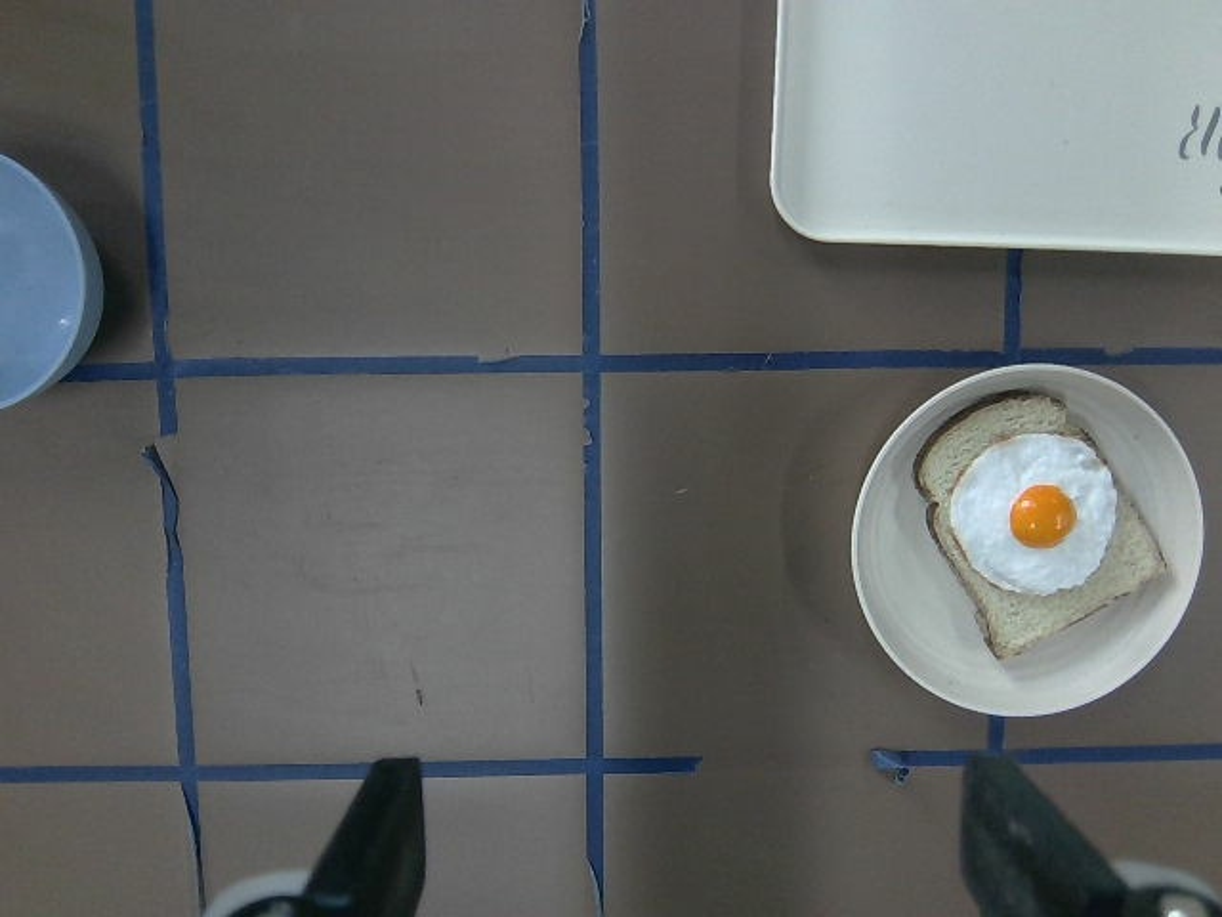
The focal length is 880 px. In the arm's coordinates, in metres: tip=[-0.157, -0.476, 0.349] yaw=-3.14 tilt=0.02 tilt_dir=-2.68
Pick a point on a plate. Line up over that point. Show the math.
Plate: pixel (909, 593)
Spot straight below the gripper: (628, 501)
Error right in the image ≈ 0.163 m
Error up in the image ≈ -0.055 m
Image right, in the arm's axes = (cos(yaw), sin(yaw)) = (cos(-3.14), sin(-3.14)) = (-1.000, -0.002)
Image up, in the arm's axes = (-sin(yaw), cos(yaw)) = (0.002, -1.000)
Move = error right × image right + error up × image up = 0.163 × (-1.000, -0.002) + (-0.055) × (0.002, -1.000) = (-0.163, 0.055) m
Target = tip + move = (-0.157, -0.476) + (-0.163, 0.055) = (-0.320, -0.421) m
Distance to move = √((-0.163)² + 0.055²) = 0.172 m
Already lined up (within 0.02 m)? 0.172 ≥ 0.02, so no
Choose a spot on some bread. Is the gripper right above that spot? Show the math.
Bread: pixel (1016, 619)
Spot straight below the gripper: (628, 501)
Error right in the image ≈ 0.221 m
Error up in the image ≈ -0.068 m
Image right, in the arm's axes = (cos(yaw), sin(yaw)) = (cos(-3.14), sin(-3.14)) = (-1.000, -0.002)
Image up, in the arm's axes = (-sin(yaw), cos(yaw)) = (0.002, -1.000)
Move = error right × image right + error up × image up = 0.221 × (-1.000, -0.002) + (-0.068) × (0.002, -1.000) = (-0.221, 0.068) m
Target = tip + move = (-0.157, -0.476) + (-0.221, 0.068) = (-0.378, -0.408) m
Distance to move = √((-0.221)² + 0.068²) = 0.231 m
Lined up (within 0.02 m)? 0.231 ≥ 0.02, so no
